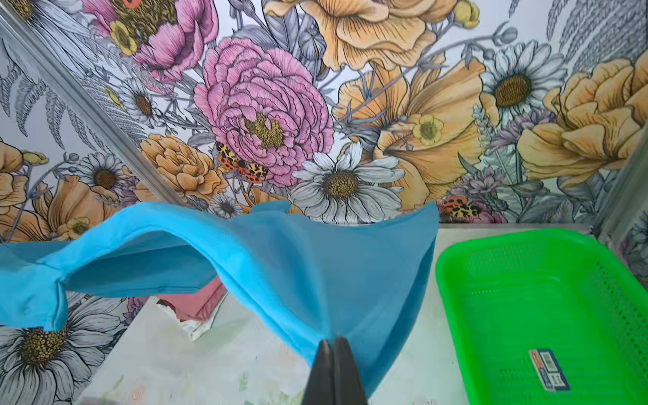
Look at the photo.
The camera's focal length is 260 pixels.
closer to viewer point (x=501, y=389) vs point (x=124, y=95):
Point (x=501, y=389).
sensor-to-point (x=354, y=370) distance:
0.076 meters.
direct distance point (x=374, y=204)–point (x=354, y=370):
0.642 meters.
